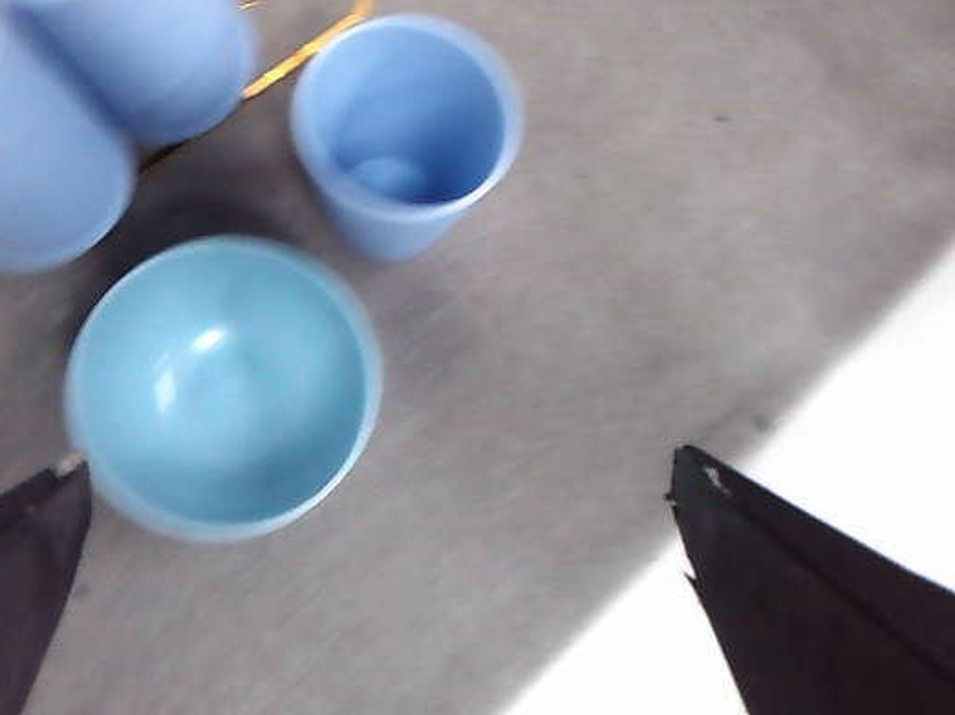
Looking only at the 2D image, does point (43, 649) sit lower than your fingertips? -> Yes.
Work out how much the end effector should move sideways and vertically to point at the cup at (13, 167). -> Left: 13.0 centimetres, up: 0.5 centimetres.
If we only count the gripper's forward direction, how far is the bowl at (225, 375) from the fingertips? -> Roughly 23.3 centimetres.
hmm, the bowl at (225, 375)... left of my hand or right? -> Left.
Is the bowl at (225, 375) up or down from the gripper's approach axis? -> Down.
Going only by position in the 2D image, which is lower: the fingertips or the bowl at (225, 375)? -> The fingertips.
